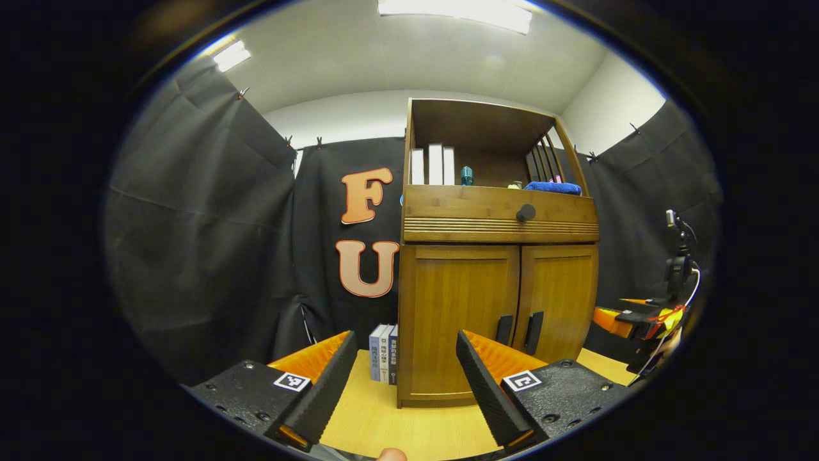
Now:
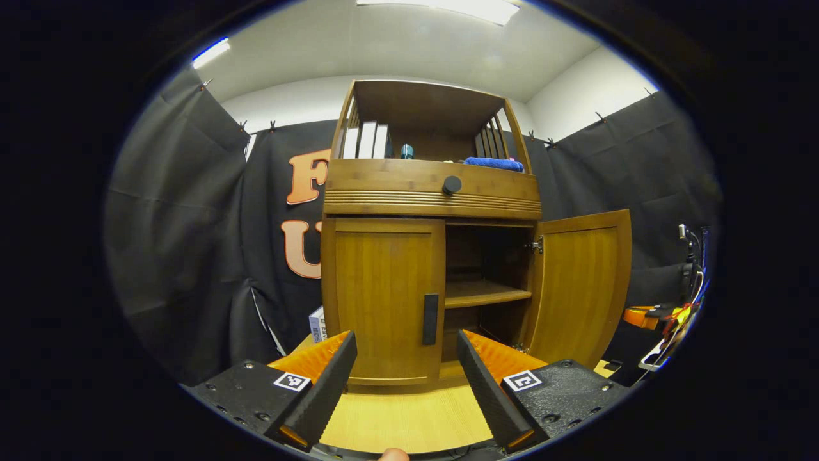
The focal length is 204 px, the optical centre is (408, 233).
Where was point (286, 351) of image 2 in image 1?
hidden
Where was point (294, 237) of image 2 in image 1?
[350, 257]
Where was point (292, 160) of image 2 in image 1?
[344, 178]
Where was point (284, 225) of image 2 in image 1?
[339, 245]
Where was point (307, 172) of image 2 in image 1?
[361, 192]
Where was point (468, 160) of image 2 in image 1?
[532, 184]
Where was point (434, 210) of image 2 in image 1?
[509, 237]
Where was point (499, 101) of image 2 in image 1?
[550, 120]
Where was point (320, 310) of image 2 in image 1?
[381, 329]
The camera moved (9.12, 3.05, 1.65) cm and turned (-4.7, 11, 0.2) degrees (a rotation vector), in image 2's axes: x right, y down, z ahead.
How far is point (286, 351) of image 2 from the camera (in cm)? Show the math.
In image 1: hidden, so can't triangulate
Estimated depth ~ 88.1 cm
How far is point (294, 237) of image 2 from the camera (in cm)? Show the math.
In image 1: (350, 257)
Lens distortion: too large to triangulate
Estimated depth ~ 91.6 cm
